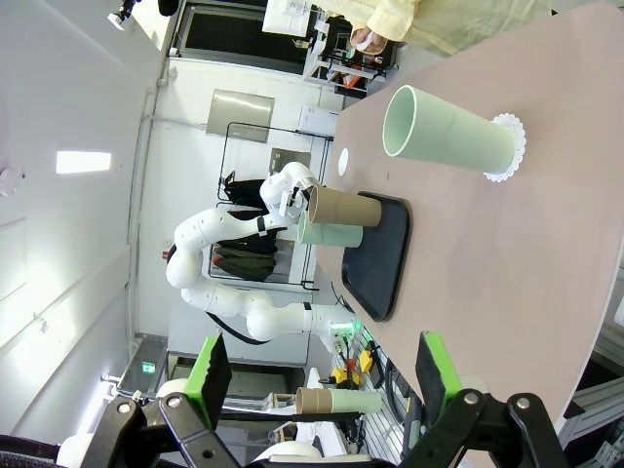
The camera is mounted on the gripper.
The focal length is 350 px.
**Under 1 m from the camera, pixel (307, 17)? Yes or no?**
no

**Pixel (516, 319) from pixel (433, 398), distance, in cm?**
33.2

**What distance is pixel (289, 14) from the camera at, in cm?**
276.0

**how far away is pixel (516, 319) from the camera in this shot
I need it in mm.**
369

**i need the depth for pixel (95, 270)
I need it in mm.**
3064

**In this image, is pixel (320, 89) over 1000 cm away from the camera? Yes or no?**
no

